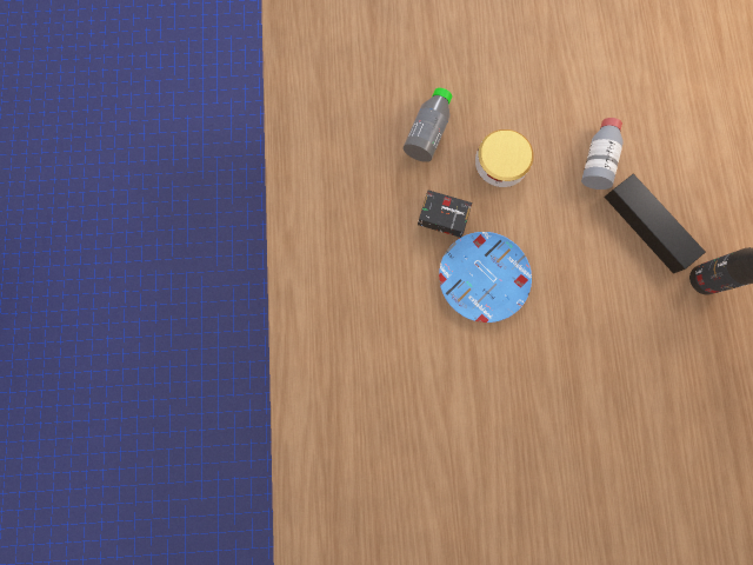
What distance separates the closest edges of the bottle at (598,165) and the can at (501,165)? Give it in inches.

3.2 inches

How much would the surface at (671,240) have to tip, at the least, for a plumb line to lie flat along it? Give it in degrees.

89°

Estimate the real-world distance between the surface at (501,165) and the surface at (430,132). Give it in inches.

4.7 inches

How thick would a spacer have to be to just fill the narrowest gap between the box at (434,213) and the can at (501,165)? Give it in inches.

2.0 inches

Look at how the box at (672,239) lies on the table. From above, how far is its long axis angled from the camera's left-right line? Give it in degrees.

52°

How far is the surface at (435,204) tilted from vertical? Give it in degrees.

90°

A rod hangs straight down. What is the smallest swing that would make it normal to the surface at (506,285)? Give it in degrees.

0°

